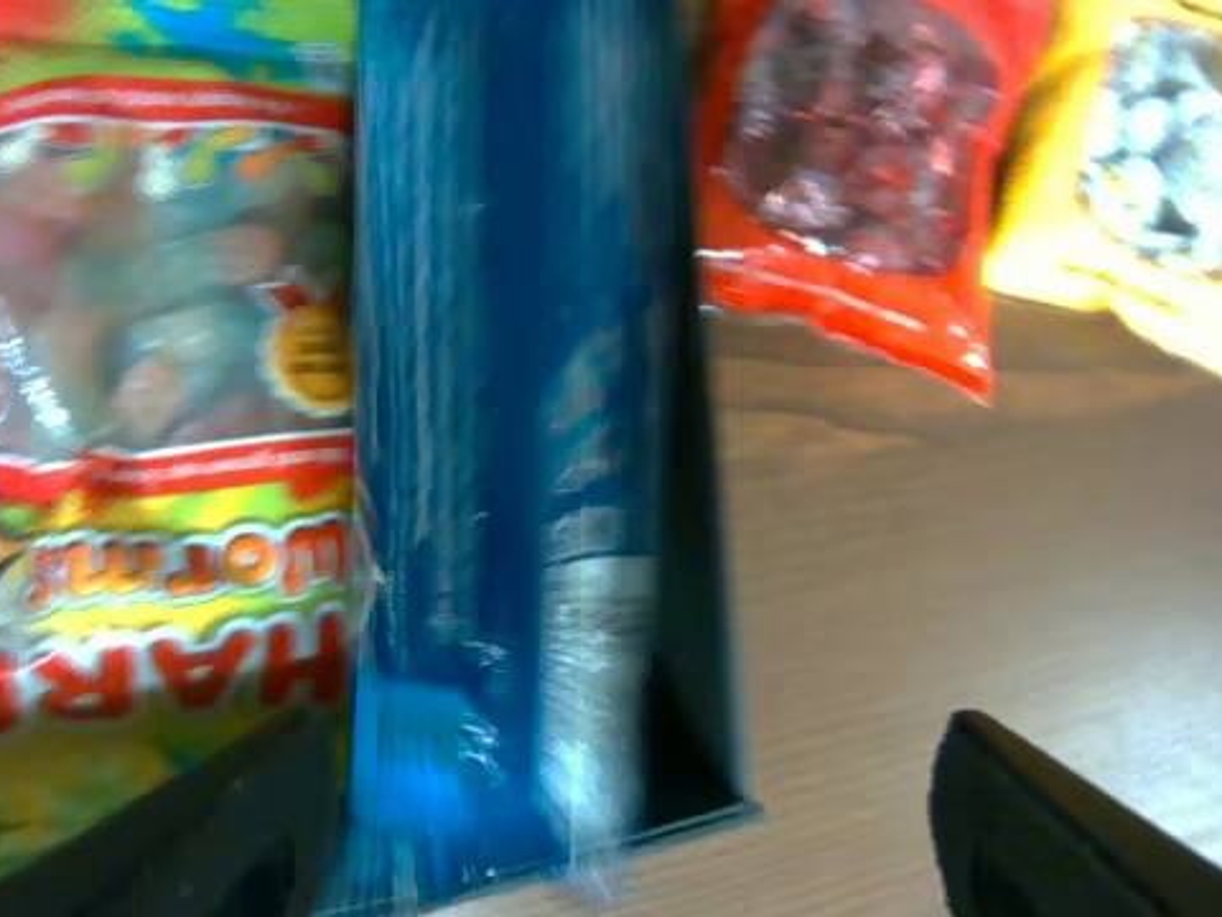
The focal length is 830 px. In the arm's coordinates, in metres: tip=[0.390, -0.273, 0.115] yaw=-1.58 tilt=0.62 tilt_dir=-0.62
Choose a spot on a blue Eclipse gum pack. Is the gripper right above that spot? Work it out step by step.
Blue Eclipse gum pack: pixel (523, 177)
Spot straight below the gripper: (478, 640)
Offset right in the picture ≈ 0.006 m
Offset up in the picture ≈ 0.093 m
Picture right, in the arm's axes = (cos(yaw), sin(yaw)) = (cos(-1.58), sin(-1.58)) = (-0.009, -1.000)
Picture up, in the arm's axes = (-sin(yaw), cos(yaw)) = (1.000, -0.009)
Move = offset right · picture right + offset up · picture up = 0.006 · (-0.009, -1.000) + 0.093 · (1.000, -0.009) = (0.093, -0.007) m
Target = tip + move = (0.390, -0.273) + (0.093, -0.007) = (0.483, -0.280) m
Distance to move = √(0.093² + (-0.007)²) = 0.093 m
Lined up (within 0.02 m)? 0.093 ≥ 0.02, so no
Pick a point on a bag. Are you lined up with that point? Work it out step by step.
Bag: pixel (1126, 215)
Spot straight below the gripper: (478, 640)
Offset right in the picture ≈ 0.206 m
Offset up in the picture ≈ 0.119 m
Picture right, in the arm's axes = (cos(yaw), sin(yaw)) = (cos(-1.58), sin(-1.58)) = (-0.009, -1.000)
Picture up, in the arm's axes = (-sin(yaw), cos(yaw)) = (1.000, -0.009)
Move = offset right · picture right + offset up · picture up = 0.206 · (-0.009, -1.000) + 0.119 · (1.000, -0.009) = (0.117, -0.207) m
Target = tip + move = (0.390, -0.273) + (0.117, -0.207) = (0.507, -0.480) m
Distance to move = √(0.117² + (-0.207)²) = 0.238 m
Lined up (within 0.02 m)? 0.238 ≥ 0.02, so no
